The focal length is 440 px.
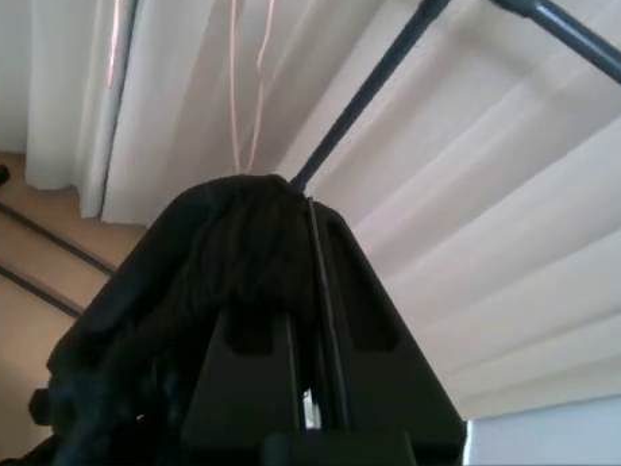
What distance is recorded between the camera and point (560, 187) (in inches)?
31.26

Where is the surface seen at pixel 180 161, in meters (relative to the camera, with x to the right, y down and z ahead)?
(-0.333, -0.183, 1.096)

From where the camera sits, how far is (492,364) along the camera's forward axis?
4.202 ft

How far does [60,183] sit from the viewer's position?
133.9 centimetres

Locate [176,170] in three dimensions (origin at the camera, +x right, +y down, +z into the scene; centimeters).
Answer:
(-35.5, -16.4, 113.3)

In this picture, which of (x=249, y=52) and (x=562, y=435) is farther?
(x=562, y=435)

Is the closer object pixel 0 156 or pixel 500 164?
pixel 500 164

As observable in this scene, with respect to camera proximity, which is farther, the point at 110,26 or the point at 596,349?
the point at 596,349

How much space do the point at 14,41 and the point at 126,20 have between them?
16.07 inches

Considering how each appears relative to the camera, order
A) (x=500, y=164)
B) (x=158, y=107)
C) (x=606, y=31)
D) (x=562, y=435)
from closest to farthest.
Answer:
(x=606, y=31) → (x=500, y=164) → (x=158, y=107) → (x=562, y=435)

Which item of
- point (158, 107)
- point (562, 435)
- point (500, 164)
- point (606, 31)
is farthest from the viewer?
point (562, 435)

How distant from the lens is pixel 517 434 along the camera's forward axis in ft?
4.444

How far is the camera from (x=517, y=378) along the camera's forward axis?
128.8cm

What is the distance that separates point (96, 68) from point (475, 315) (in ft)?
3.617

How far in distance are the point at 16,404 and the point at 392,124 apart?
3.690 feet

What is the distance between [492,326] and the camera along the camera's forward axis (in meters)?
1.161

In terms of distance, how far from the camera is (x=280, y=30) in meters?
0.795

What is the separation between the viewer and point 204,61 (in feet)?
2.939

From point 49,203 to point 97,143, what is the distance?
0.407 m

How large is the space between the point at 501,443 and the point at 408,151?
102.1 cm

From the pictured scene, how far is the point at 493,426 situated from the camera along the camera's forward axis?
1449 millimetres

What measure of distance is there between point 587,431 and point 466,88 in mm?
963

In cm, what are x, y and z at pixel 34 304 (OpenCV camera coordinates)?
(-78.8, 20.6, 117.1)
